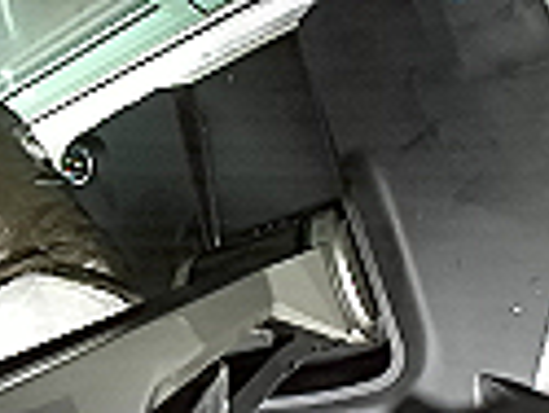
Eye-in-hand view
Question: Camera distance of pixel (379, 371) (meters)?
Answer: 0.358 meters

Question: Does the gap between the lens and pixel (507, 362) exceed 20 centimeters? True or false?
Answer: true

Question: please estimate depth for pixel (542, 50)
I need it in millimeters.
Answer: 339 millimeters

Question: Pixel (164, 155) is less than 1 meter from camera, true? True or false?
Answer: true

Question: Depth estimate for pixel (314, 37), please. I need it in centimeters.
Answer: 43.2 centimeters

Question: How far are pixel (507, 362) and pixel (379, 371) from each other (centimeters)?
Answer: 11.1 centimeters

